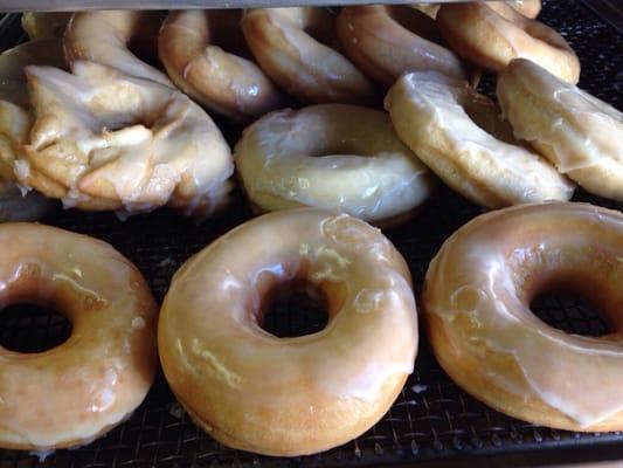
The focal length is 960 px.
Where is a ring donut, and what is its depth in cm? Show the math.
Pixel: (298, 367)
Edges: (172, 389), (408, 279)
Size in the image = √((408 - 172)² + (389 - 279)²) = 260 px
Real size ≈ 9.2 cm
Depth = focal length · real size / size in the image = 960 · 9.2 / 260 = 34.0 cm
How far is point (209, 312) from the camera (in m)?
0.345
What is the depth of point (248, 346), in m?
0.336
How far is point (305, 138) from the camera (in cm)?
44.4
